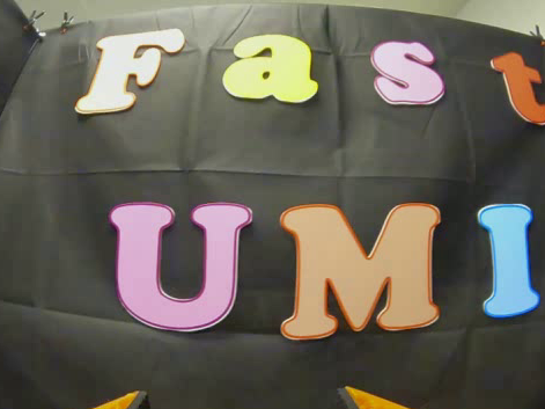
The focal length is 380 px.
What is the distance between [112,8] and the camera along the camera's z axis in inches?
80.23

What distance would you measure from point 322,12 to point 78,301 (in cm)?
107.7

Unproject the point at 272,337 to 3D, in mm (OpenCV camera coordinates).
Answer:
(3, 284, 651)

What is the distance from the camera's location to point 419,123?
2.566ft

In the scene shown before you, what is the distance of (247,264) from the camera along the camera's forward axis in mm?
696

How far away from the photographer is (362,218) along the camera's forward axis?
2.317 ft

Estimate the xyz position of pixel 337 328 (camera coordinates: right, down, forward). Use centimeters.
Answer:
(12.5, 26.2, 64.7)

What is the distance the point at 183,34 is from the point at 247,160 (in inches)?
20.83

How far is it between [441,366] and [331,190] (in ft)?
1.54

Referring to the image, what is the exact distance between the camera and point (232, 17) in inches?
37.79

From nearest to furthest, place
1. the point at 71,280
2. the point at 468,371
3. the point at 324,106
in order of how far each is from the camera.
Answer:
1. the point at 468,371
2. the point at 71,280
3. the point at 324,106

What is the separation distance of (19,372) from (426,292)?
0.91 m

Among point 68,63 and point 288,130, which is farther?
point 68,63

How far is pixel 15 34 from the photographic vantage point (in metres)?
0.83

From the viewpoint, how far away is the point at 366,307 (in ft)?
2.13

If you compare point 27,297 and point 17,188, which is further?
point 17,188

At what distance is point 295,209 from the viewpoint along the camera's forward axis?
27.93 inches

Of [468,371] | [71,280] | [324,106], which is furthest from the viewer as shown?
[324,106]

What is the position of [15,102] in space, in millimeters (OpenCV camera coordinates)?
(-762, -360, 867)

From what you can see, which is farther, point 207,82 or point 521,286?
point 207,82

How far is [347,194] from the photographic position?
72.9cm

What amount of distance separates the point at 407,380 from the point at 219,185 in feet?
1.96

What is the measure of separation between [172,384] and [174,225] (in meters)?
0.37
